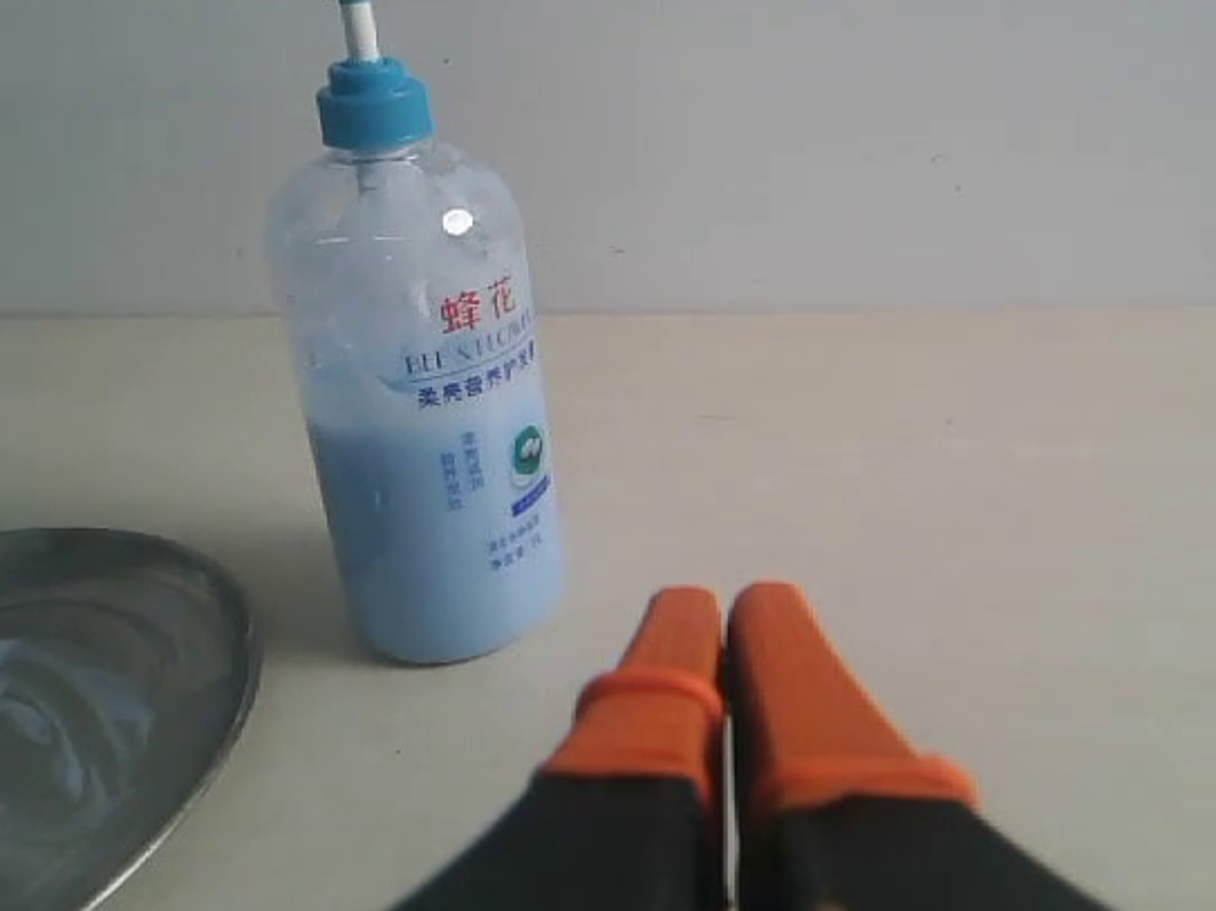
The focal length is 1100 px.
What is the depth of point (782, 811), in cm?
7.6
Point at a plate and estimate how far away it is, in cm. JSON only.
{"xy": [126, 634], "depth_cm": 43.7}
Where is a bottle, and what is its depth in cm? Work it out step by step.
Position in the image: (395, 236)
Endpoints: (283, 312), (525, 256)
Apparent span = √((525 - 283)² + (312 - 256)²) = 248 px
Real span ≈ 8.1 cm
Distance from the camera = focal length × real span / apparent span = 1100 × 8.1 / 248 = 35.9 cm
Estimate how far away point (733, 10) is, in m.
0.61
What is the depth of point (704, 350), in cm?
65.0
